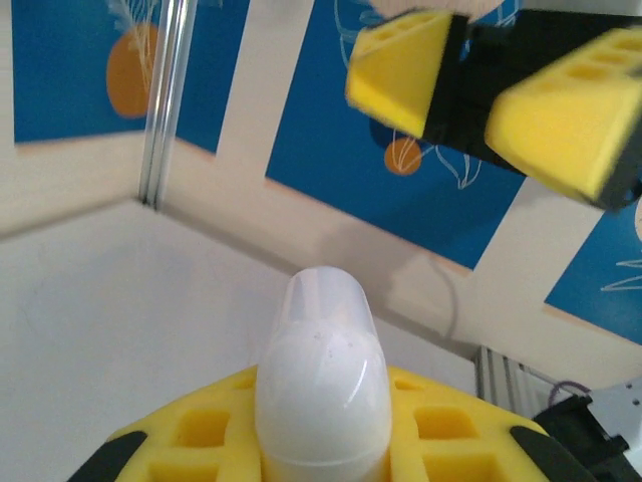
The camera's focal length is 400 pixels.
excess range of the spot at column 508, row 370 relative to the spot at column 131, row 398 (inches)	10.6
camera depth of the spot at column 400, row 224 (inches)	27.5
the spot at column 150, row 16 depth estimate (inches)	26.1
lens-to-spot at column 517, row 155 distance (inches)	4.5
